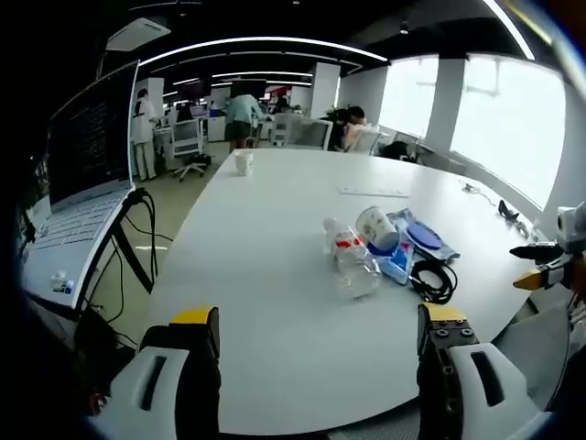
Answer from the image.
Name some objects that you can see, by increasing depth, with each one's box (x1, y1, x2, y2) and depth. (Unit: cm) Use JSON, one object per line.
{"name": "black coiled cable", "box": [409, 259, 458, 304], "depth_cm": 29.4}
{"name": "clear plastic bottle", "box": [323, 217, 382, 298], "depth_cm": 30.7}
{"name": "blue plastic packet", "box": [368, 231, 415, 285], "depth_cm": 35.9}
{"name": "paper cup", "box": [356, 206, 399, 251], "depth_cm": 38.0}
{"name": "blue round lid", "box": [407, 222, 443, 249], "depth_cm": 44.4}
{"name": "paper cup", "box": [234, 150, 253, 176], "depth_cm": 62.8}
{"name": "office chair", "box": [271, 114, 333, 150], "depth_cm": 173.5}
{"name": "office chair", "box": [347, 129, 381, 156], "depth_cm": 197.0}
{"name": "office chair", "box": [171, 117, 205, 182], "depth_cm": 213.6}

